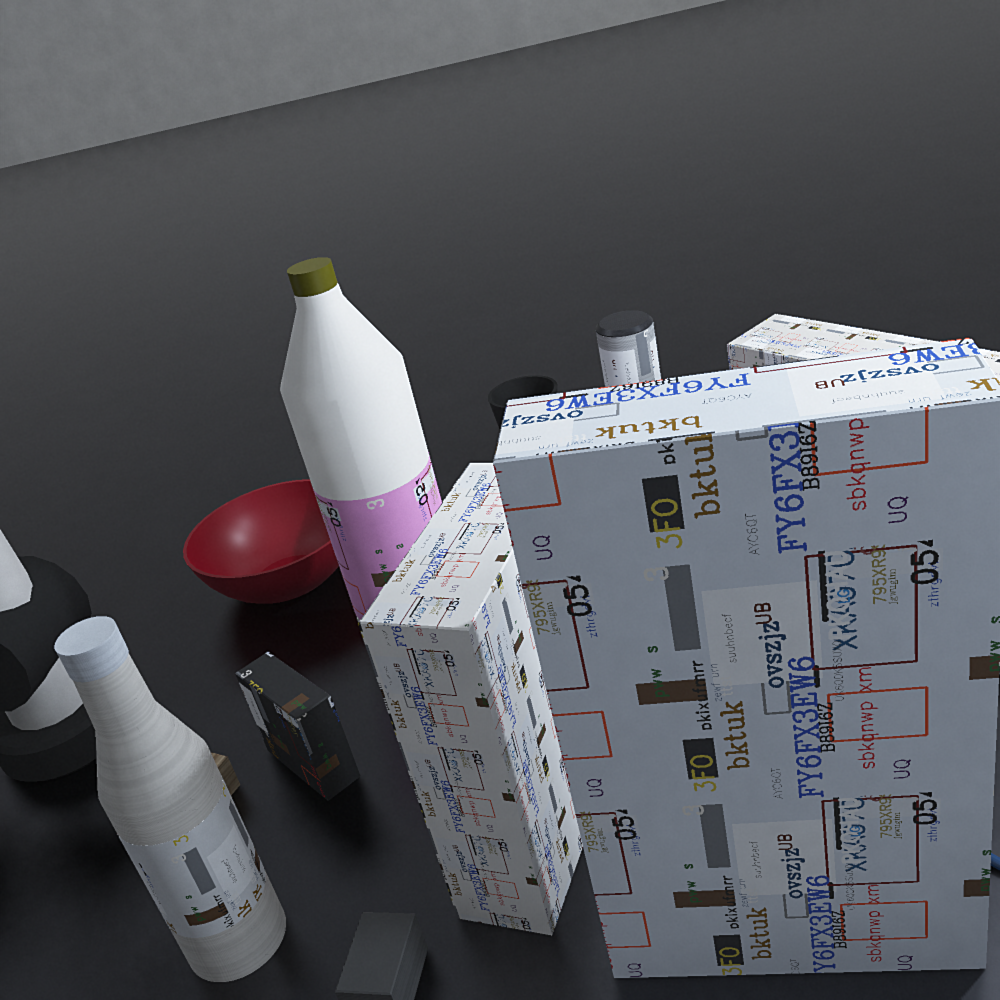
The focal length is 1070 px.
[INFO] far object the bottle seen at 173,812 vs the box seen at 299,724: the box
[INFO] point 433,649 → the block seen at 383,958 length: 7.4 in
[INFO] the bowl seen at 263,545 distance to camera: 39.5 in
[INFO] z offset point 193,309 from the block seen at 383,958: 46.2 in
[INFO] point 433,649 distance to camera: 19.7 in
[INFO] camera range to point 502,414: 39.8 in
